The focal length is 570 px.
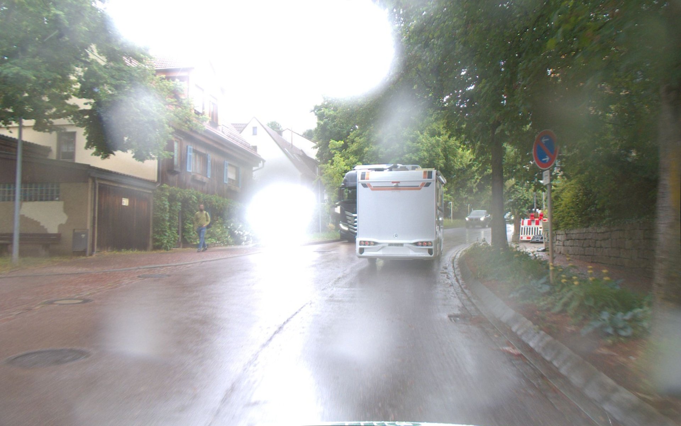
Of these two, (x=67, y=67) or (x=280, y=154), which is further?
(x=280, y=154)

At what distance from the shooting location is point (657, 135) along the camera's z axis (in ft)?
39.2

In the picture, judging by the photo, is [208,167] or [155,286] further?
[208,167]

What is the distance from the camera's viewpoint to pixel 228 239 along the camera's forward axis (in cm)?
2776

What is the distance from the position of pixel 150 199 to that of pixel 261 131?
26.0m

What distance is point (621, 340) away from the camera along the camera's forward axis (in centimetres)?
567

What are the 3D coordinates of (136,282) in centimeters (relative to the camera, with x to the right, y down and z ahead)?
(-460, 153, 1258)

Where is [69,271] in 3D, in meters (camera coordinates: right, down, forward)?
(-7.34, 1.57, 15.21)

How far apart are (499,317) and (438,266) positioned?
6.97 meters

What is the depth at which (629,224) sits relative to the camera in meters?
14.2

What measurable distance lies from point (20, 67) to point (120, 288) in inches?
241

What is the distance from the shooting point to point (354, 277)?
13.7 meters

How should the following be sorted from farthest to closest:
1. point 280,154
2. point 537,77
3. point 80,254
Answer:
1. point 280,154
2. point 80,254
3. point 537,77

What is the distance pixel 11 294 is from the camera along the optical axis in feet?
35.4

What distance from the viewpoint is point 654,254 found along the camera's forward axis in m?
12.7

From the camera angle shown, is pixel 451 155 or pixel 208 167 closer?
pixel 208 167

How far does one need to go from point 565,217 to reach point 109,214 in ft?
51.9

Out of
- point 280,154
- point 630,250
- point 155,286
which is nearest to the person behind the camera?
point 155,286

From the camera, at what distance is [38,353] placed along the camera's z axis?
20.4 feet

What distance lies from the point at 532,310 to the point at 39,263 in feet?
46.3

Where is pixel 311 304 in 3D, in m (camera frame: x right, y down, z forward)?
(-0.59, 1.53, 9.69)

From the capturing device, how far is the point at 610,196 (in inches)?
362

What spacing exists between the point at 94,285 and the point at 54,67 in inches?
253
